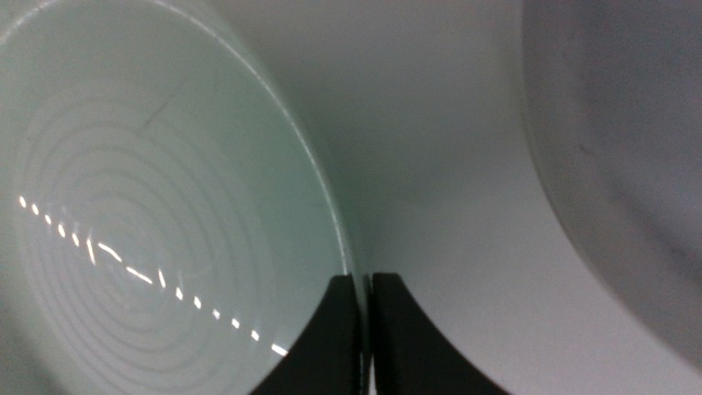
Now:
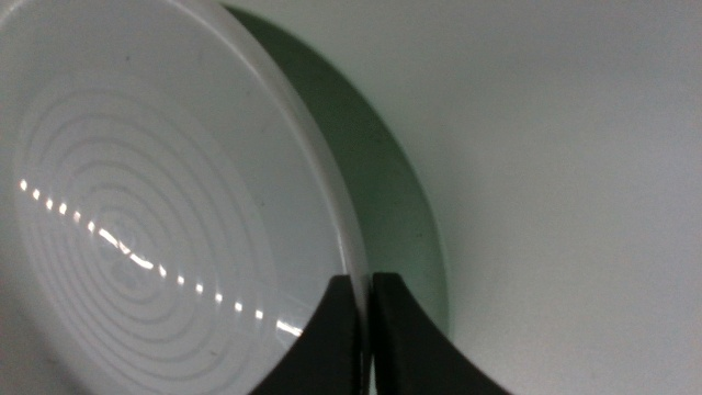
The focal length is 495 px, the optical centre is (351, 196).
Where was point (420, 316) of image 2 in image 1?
on the gripper
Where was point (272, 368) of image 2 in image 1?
on the gripper
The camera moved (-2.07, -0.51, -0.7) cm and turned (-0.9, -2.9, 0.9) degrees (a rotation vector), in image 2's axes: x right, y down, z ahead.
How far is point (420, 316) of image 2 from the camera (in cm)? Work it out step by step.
In image 1: it moves with the camera, so can't triangulate
Depth ~ 9.4 cm
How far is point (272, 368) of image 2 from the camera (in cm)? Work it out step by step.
In image 1: it moves with the camera, so can't triangulate
Depth ~ 7.8 cm
